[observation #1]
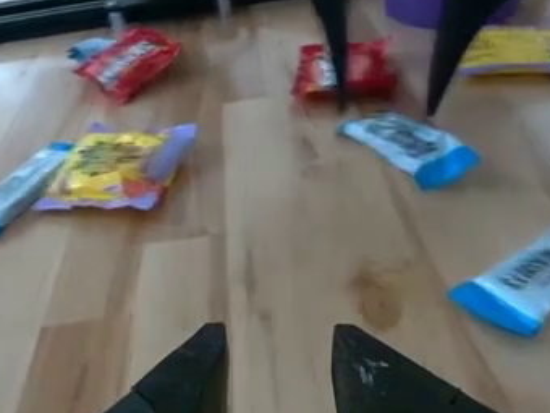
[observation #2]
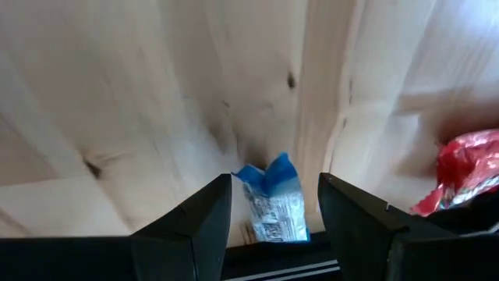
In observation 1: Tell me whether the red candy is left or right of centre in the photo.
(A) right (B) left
B
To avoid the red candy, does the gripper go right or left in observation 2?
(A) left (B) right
A
